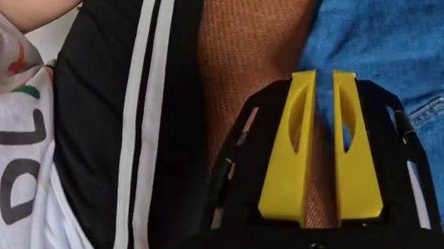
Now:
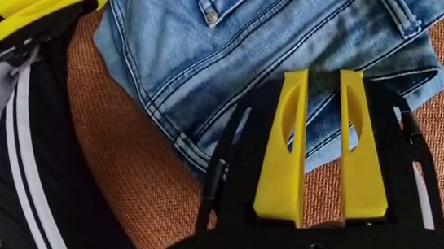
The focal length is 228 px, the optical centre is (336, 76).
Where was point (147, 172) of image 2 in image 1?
[272, 67]
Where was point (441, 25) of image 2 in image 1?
out of view
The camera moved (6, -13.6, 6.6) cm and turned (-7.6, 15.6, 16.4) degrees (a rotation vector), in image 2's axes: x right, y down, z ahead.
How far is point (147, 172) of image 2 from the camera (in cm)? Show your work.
In image 1: (272, 67)
Lens distortion: too large to triangulate
Estimated depth ≈ 21.7 cm
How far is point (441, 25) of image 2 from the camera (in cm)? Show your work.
In image 1: out of view, so can't triangulate
Estimated depth ≈ 24.5 cm
